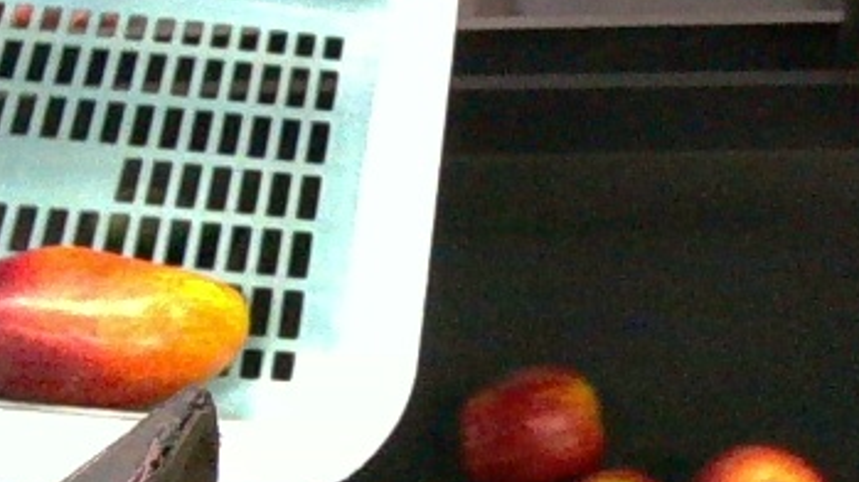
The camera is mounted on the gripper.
Is the oblong red mango blushing orange-yellow at 82,323 within a radius of 200 mm around the gripper fingertips? (yes/no)
No.

